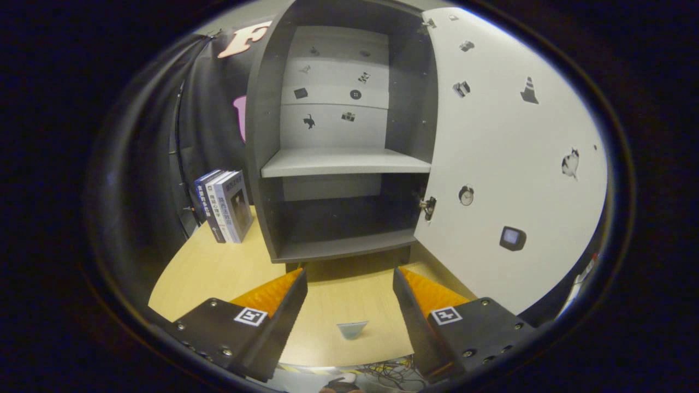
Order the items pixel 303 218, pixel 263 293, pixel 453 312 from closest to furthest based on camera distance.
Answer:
pixel 453 312 < pixel 263 293 < pixel 303 218

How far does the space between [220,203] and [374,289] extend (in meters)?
0.523

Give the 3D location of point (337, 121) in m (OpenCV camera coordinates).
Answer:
(-0.052, -0.294, 0.508)

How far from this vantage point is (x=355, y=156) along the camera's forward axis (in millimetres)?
398

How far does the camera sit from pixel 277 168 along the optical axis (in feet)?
0.882

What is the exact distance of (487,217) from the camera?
0.229m

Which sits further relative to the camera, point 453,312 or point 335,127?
point 335,127

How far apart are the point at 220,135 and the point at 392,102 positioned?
69.2 cm

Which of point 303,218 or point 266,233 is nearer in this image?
point 266,233

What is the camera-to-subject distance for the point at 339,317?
312mm

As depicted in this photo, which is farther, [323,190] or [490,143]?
[323,190]

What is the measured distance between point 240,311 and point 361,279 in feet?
1.321

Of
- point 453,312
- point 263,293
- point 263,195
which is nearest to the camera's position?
point 453,312

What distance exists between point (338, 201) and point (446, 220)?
35.3 cm

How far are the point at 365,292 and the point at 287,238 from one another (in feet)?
0.783

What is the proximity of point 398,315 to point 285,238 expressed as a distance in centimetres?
32.9

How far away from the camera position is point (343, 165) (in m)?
0.308

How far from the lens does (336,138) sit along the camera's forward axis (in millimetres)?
533

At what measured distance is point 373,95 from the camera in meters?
0.496

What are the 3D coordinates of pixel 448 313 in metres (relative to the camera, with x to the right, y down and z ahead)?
(0.048, 0.064, 0.064)

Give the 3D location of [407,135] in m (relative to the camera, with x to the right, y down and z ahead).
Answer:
(0.153, -0.220, 0.457)

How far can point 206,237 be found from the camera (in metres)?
0.500

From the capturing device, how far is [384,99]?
20.10 inches
